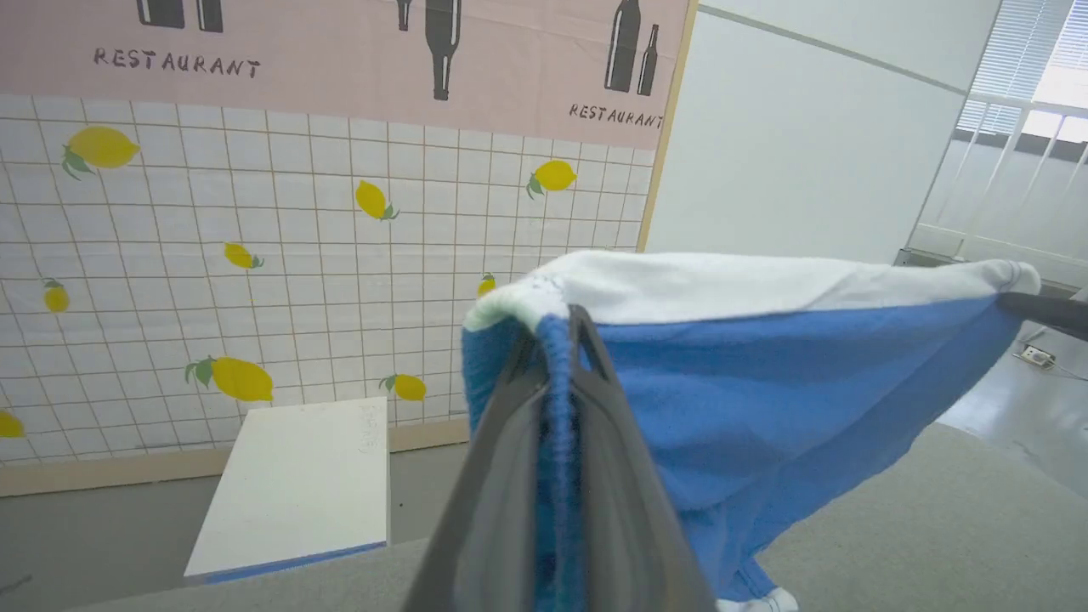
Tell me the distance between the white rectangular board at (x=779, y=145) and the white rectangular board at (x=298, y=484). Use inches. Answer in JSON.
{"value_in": 43.7}
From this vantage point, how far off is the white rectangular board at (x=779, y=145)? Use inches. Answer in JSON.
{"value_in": 36.2}
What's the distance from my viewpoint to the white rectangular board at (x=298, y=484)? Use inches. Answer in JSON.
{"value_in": 22.6}
